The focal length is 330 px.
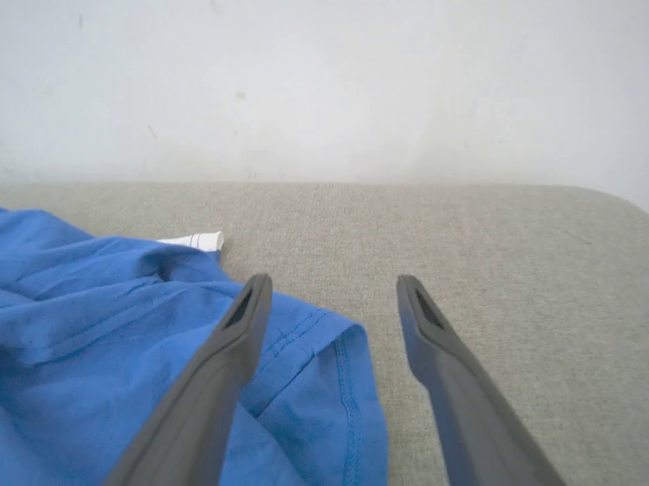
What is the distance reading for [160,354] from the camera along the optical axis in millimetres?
165

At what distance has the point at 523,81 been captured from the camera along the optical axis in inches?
14.09

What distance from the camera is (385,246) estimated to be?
261 millimetres

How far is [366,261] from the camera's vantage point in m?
0.25

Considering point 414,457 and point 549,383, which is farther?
point 549,383

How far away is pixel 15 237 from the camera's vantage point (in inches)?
8.23

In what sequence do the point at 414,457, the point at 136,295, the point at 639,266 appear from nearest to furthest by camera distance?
the point at 414,457 → the point at 136,295 → the point at 639,266

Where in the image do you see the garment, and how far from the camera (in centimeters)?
(74, 323), 17.4 centimeters

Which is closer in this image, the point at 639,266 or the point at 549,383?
the point at 549,383

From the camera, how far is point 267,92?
386 millimetres

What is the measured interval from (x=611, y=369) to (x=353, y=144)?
0.34 metres

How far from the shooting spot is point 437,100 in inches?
14.99

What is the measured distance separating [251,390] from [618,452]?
18.6cm

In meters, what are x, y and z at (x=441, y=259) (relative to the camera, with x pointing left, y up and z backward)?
(-0.089, -0.013, -0.251)

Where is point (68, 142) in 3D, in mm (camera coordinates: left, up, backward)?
(345, 136, -450)

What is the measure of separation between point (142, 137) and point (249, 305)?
1.431ft

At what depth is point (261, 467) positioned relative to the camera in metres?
0.13

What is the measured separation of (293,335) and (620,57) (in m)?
0.44
